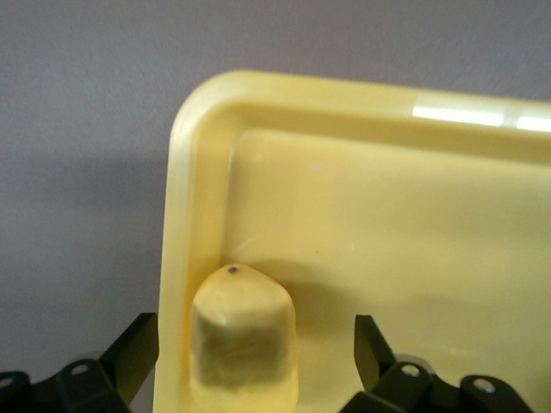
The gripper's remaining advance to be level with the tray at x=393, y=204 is 3 cm.
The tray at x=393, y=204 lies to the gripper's right.
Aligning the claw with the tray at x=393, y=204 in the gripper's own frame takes 7 cm right and 6 cm up.
